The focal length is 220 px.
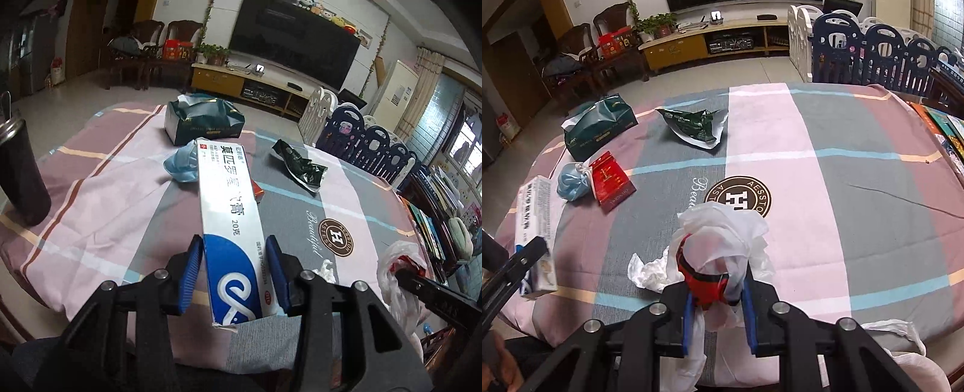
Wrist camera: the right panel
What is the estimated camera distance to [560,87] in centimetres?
186.3

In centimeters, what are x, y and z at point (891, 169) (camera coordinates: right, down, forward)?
(24.9, -4.4, 25.6)

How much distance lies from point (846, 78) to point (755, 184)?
1479mm

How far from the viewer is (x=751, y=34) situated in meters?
1.725

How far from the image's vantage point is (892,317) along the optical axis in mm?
147

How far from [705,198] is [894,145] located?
32.6 centimetres

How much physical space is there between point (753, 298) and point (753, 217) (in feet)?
0.165

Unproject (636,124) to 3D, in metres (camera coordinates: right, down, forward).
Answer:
(-0.183, -0.154, 0.428)

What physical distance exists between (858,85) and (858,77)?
1.130 metres

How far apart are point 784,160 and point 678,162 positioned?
158 millimetres

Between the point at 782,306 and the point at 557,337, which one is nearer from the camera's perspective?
the point at 782,306

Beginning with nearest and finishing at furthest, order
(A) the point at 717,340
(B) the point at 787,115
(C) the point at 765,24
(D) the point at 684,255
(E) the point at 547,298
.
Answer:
(D) the point at 684,255, (A) the point at 717,340, (E) the point at 547,298, (B) the point at 787,115, (C) the point at 765,24

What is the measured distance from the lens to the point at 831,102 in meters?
0.380

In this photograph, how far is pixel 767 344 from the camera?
5.9cm

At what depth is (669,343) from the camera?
0.190 ft

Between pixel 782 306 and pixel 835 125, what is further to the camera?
pixel 835 125

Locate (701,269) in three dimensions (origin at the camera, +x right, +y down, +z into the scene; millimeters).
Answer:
(-10, 33, 95)

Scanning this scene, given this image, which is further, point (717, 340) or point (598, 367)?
point (717, 340)

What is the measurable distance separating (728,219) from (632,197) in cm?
23.5

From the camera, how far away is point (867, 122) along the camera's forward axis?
0.329 metres

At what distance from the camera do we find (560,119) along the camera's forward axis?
2.112 meters

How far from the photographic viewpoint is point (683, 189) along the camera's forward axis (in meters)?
0.295

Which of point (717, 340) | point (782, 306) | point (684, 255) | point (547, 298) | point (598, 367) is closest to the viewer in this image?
point (598, 367)
